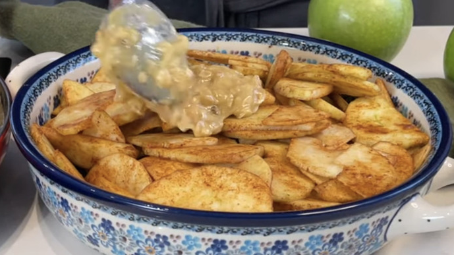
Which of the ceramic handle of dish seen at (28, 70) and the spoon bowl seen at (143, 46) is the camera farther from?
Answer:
The ceramic handle of dish
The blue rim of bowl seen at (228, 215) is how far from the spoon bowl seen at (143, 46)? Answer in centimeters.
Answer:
About 15.8 cm
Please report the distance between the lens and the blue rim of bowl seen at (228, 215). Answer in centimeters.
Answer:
About 53.1 cm
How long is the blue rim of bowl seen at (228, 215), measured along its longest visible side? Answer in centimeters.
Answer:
About 24.9 cm
